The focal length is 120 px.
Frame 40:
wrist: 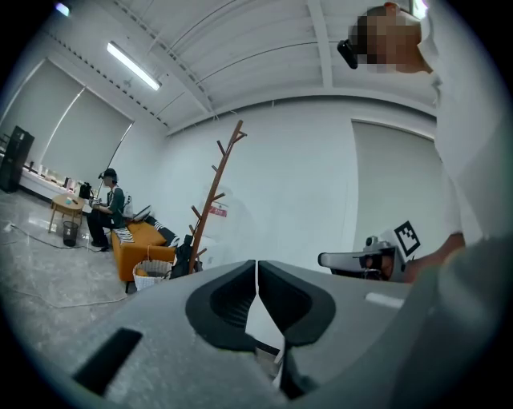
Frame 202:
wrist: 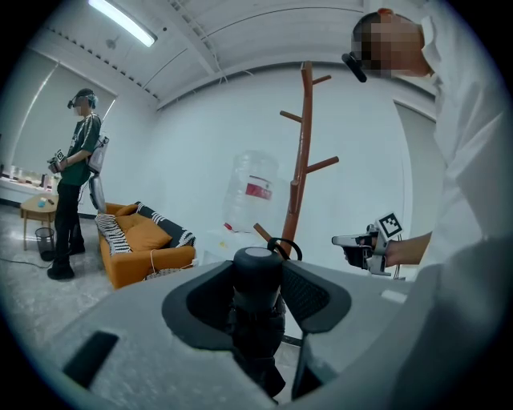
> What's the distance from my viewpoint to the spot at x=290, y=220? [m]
0.3
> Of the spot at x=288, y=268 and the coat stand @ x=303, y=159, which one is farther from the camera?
coat stand @ x=303, y=159
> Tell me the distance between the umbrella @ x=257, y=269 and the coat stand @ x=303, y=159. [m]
0.3
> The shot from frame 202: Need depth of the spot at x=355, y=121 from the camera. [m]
0.7
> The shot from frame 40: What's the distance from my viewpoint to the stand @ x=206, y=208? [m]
0.6
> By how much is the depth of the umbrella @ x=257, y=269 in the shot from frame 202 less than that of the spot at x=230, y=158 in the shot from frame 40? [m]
1.4
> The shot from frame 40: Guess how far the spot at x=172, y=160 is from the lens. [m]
2.2
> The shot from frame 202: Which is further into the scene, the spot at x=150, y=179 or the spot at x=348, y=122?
spot at x=150, y=179
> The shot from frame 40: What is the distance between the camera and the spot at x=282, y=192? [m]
1.0
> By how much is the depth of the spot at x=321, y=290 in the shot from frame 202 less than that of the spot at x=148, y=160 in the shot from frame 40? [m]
2.3
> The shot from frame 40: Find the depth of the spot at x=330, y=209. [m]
0.8
